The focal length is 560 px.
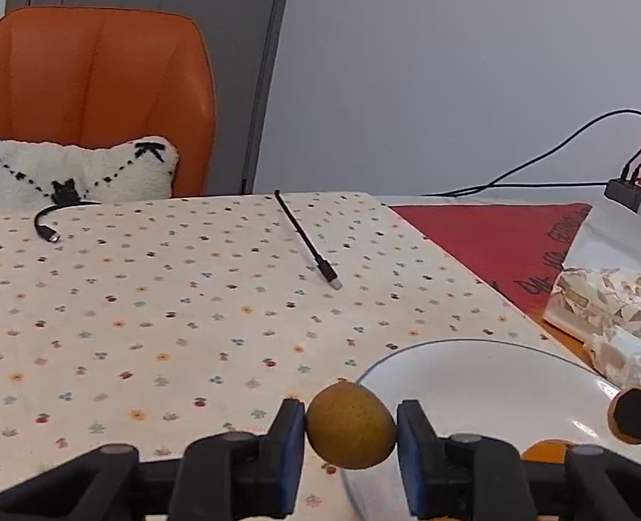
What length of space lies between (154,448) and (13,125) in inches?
30.06

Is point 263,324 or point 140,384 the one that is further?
point 263,324

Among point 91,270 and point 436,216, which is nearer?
point 91,270

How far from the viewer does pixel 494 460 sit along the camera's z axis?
0.09 meters

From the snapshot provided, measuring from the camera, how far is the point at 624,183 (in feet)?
1.96

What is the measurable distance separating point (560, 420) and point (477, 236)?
1.057 ft

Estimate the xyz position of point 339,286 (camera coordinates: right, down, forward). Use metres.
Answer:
(0.014, 0.020, 0.434)

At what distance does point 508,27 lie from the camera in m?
0.99

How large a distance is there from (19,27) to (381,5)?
0.88 m

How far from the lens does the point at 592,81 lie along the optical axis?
0.85m

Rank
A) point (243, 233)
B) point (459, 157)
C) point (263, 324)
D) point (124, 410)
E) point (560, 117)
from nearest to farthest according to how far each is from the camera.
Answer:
point (124, 410) → point (263, 324) → point (243, 233) → point (560, 117) → point (459, 157)

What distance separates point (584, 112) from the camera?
873 mm

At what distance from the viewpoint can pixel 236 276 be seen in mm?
419

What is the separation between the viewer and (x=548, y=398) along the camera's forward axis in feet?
1.02

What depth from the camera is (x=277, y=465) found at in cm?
10.5

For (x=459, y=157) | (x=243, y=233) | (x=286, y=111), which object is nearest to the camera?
(x=243, y=233)

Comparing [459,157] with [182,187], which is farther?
[459,157]

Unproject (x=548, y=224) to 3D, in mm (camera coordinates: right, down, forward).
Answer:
(302, -50, 697)

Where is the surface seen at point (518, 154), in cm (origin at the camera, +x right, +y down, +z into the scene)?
(37.8, -20.7, 100.8)

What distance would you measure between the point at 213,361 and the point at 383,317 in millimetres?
139

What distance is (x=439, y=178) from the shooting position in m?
1.20

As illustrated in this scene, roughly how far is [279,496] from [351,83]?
1438 millimetres

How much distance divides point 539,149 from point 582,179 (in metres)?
0.11
